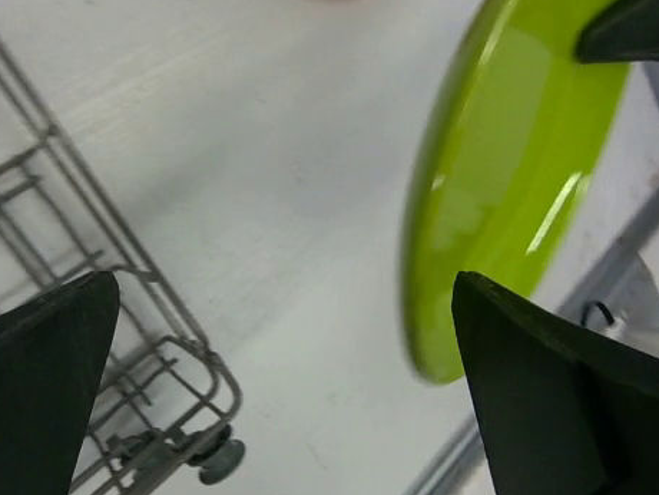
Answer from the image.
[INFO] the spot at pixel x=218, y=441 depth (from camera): 29.4 centimetres
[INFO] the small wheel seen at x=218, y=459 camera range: 29.3 centimetres
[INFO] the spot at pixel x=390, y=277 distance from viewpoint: 46.6 centimetres
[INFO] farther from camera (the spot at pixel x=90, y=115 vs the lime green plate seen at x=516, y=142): The spot at pixel x=90, y=115
